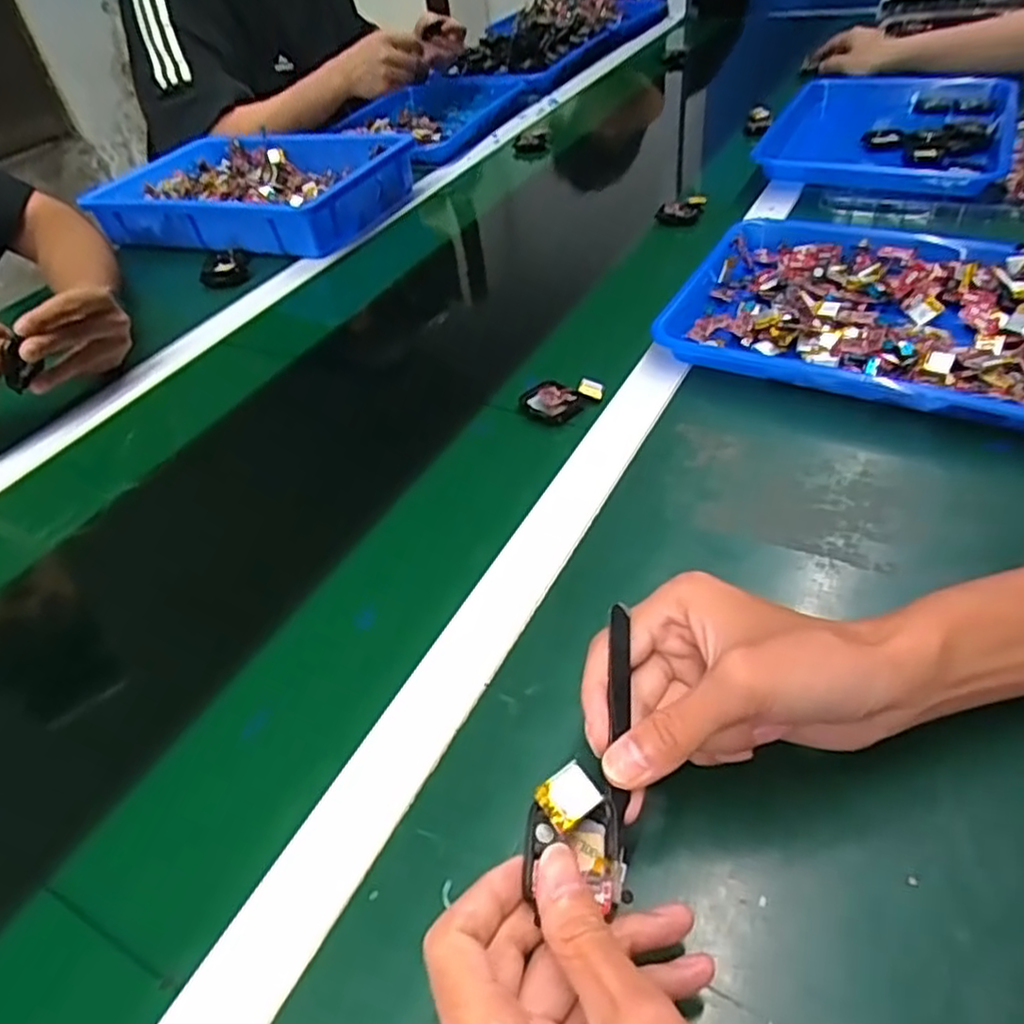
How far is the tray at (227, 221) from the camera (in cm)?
95.0
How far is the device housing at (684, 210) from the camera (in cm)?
82.3
